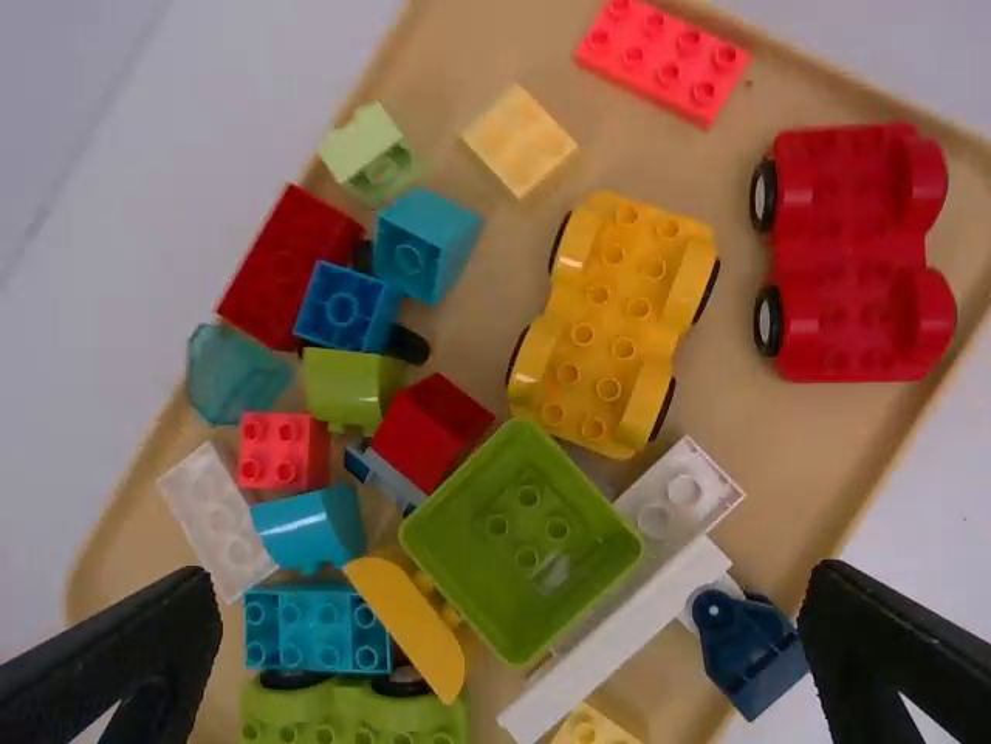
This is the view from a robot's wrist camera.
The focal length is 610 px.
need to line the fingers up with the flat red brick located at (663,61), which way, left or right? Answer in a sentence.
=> The flat red brick located at (663,61) is positioned to the gripper's right.
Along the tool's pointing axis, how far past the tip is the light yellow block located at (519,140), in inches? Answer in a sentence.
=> Along where the gripper points, the separation between its tips and the light yellow block located at (519,140) is 7.4 in.
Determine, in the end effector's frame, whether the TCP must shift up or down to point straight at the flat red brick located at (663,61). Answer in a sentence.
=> In the gripper's own frame, the vertical direction toward the flat red brick located at (663,61) is up.
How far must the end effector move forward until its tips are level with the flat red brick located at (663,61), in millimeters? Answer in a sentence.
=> Ignoring sideways offset, the flat red brick located at (663,61) is ahead of the fingertips along the tool axis by 205 mm.
